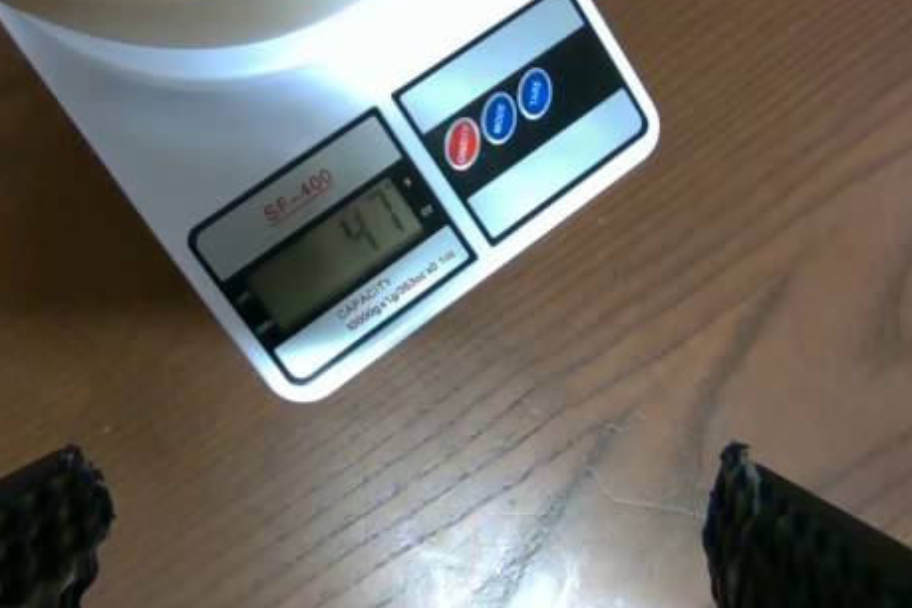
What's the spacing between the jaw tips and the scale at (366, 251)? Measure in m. 0.107m
